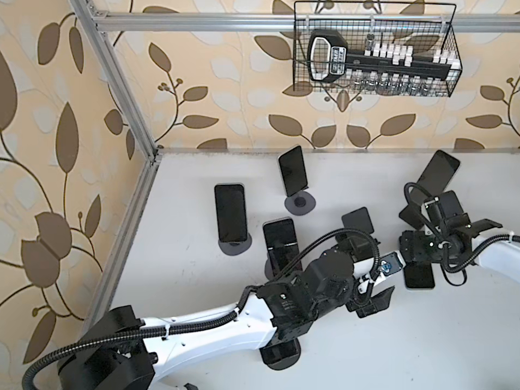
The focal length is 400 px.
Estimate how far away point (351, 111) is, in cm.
115.9
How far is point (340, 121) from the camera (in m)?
1.191
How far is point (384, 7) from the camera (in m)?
0.924
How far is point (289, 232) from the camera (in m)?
0.902
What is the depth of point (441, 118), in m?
1.173
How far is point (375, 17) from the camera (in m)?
0.925
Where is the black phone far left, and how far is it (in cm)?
(231, 207), 95.3 cm
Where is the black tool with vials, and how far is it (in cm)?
(329, 57), 85.7 cm
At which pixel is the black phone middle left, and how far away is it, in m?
(281, 239), 0.889 m
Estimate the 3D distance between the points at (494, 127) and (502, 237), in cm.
67.7
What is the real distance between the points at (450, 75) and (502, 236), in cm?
39.0
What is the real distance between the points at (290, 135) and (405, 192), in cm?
54.4
